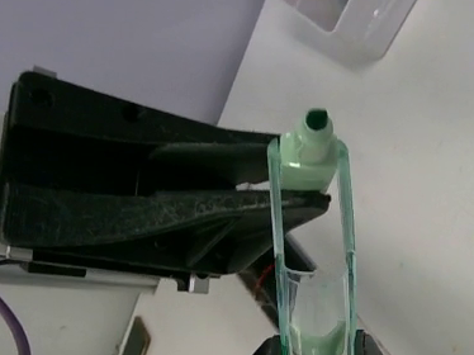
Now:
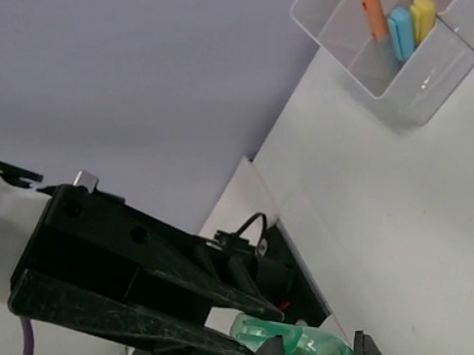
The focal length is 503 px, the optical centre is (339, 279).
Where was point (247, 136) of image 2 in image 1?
[206, 106]
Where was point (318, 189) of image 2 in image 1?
hidden
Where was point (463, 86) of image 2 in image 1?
[416, 10]
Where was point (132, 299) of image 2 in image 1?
moved
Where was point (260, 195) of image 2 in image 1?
hidden
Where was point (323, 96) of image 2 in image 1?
[276, 50]
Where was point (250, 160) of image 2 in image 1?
hidden
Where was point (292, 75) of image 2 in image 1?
[241, 35]
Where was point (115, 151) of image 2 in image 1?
hidden
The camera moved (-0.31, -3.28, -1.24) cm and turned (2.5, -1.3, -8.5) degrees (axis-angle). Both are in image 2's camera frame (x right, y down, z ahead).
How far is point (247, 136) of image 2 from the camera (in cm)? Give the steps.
In image 1: (206, 106)
Lens distortion: small
Corrected for the turn = (206, 106) rotated by (-2.5, 1.3, 8.5) degrees = (245, 114)
Shift in y = 114 - 136 = -22 px
Pixels from centre = 114 - 279 = -165 px
Depth = (focal length · move down - pixels from centre · move ahead) / shift = (503 · (-3.28) - (-165) · (-1.24)) / (-22) = (-1649.84 - 204.6) / (-22) = -1854.44 / (-22) = 84.3 cm
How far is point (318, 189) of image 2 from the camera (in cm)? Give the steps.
In image 1: hidden, so can't triangulate
Depth ≈ 67.2 cm
